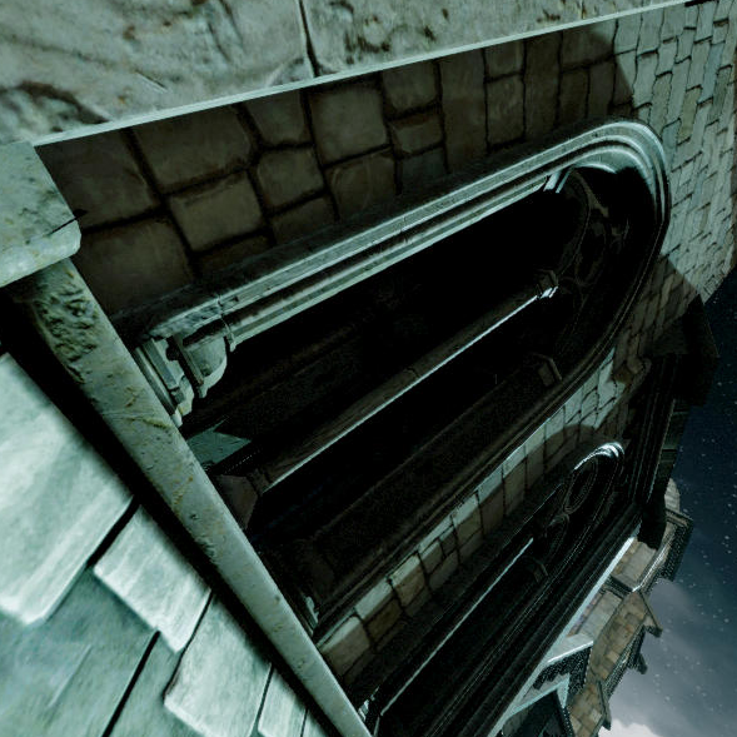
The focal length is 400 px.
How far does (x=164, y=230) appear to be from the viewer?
51.8 inches

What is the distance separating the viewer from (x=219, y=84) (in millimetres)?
1025

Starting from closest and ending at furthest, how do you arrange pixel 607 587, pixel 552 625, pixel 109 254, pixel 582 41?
1. pixel 109 254
2. pixel 582 41
3. pixel 552 625
4. pixel 607 587

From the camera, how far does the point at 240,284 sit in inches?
54.5

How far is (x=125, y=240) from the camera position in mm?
1253

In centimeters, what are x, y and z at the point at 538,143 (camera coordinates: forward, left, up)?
(220, -93, 124)

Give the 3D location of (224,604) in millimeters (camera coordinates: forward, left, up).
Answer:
(1811, 651, -1066)

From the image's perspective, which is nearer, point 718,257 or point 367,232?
point 367,232

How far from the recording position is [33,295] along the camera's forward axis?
986 millimetres

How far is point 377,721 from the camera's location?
3.68 metres

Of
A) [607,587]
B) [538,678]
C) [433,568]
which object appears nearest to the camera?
[433,568]

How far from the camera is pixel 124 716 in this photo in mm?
1305

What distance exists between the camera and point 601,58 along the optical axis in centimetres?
251

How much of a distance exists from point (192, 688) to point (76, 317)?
1.49 meters

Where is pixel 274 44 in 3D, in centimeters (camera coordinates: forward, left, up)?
(107, 26, 88)

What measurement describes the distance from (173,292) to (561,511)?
5265 mm

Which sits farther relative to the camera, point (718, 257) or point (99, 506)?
point (718, 257)

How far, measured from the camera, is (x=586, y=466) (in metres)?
5.22

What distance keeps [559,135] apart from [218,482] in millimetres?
2622

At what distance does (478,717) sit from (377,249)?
574 cm

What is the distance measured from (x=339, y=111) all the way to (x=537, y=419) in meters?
2.78

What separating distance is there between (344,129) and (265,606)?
6.98 ft

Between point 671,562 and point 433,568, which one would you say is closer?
point 433,568
